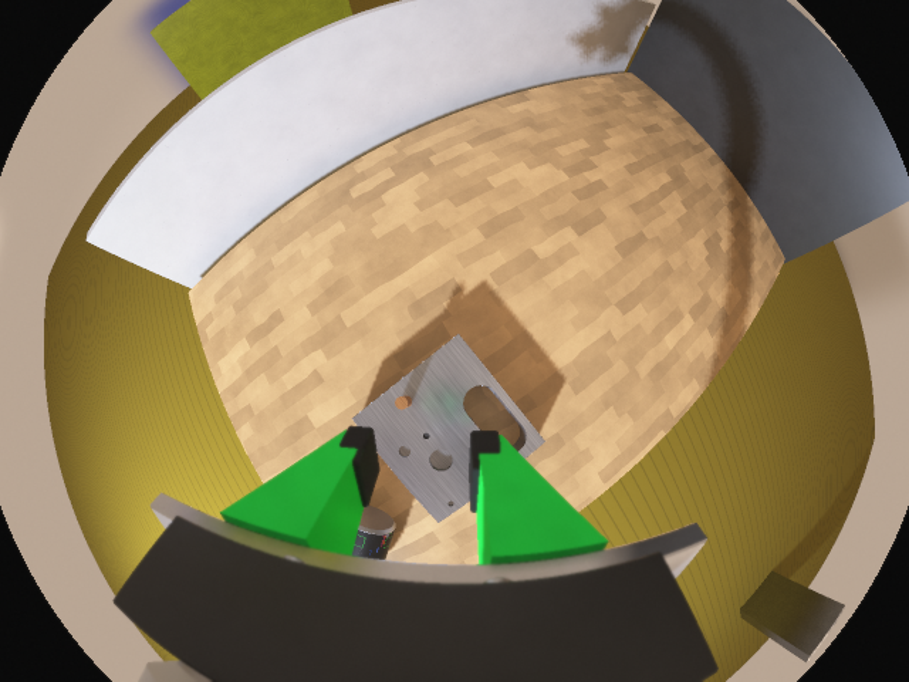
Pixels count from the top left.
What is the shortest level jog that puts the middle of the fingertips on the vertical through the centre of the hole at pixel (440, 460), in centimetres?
7.6 centimetres.

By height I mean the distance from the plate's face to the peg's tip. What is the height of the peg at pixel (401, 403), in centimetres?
3.3 centimetres.

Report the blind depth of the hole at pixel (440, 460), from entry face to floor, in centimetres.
0.9 centimetres.

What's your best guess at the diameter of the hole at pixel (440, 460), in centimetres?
2.9 centimetres.

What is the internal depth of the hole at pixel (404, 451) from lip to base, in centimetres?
0.5 centimetres.

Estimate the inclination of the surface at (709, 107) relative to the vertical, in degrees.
0 deg.

